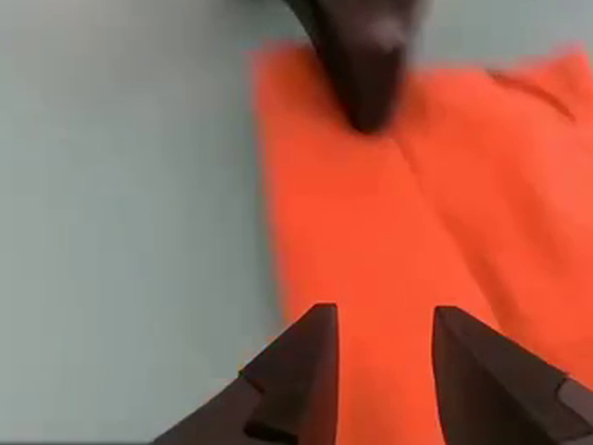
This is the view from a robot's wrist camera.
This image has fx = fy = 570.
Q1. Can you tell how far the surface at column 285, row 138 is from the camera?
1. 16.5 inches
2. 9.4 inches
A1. 2

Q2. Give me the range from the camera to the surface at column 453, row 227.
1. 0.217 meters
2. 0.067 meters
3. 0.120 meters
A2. 1

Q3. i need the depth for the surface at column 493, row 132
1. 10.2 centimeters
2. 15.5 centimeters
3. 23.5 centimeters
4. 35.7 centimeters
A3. 3

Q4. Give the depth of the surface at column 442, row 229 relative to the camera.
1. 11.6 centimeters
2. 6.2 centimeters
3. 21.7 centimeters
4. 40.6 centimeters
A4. 3

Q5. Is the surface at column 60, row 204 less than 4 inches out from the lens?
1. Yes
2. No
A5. 2

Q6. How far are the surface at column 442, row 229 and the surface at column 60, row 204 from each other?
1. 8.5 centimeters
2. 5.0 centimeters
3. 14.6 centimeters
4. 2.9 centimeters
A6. 3

